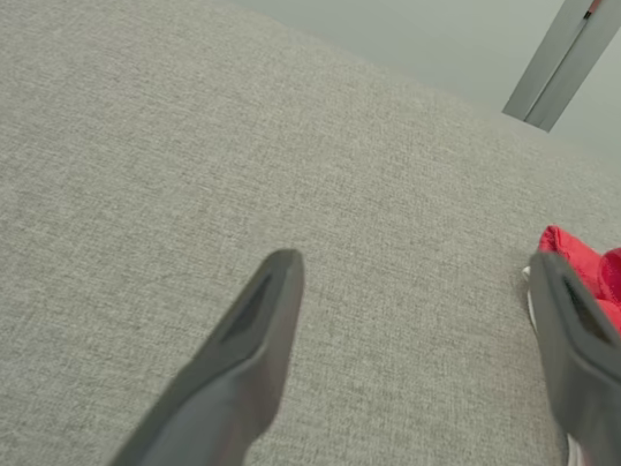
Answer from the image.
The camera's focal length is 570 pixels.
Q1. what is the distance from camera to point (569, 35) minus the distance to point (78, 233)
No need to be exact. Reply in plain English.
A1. Point (569, 35) is farther by 43 centimetres.

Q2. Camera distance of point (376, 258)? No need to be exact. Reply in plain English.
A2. 25 centimetres, roughly.

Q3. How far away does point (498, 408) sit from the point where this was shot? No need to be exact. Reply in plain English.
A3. About 21 centimetres from the camera.

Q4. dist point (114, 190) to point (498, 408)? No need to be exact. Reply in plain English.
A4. It comes to 17 centimetres.

